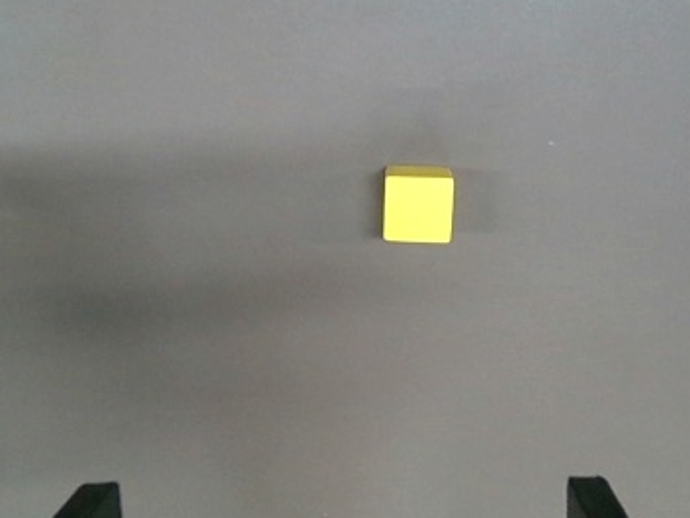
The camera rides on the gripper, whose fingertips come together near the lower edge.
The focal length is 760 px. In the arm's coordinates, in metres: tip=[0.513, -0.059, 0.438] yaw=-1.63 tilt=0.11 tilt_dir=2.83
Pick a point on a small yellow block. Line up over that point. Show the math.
Small yellow block: at (415, 210)
Where the gripper would land: (390, 180)
Error right in the picture ≈ 0.018 m
Error up in the picture ≈ -0.022 m
Picture right, in the arm's axes = (cos(yaw), sin(yaw)) = (cos(-1.63), sin(-1.63)) = (-0.059, -0.998)
Picture up, in the arm's axes = (-sin(yaw), cos(yaw)) = (0.998, -0.059)
Move = error right * picture right + error up * picture up = 0.018 * (-0.059, -0.998) + (-0.022) * (0.998, -0.059) = (-0.023, -0.017) m
Target = tip + move = (0.513, -0.059) + (-0.023, -0.017) = (0.490, -0.076) m
Distance to move = sqrt((-0.023)^2 + (-0.017)^2) = 0.029 m
Lined up to begin with (within 0.02 m)? 0.029 >= 0.02, so no
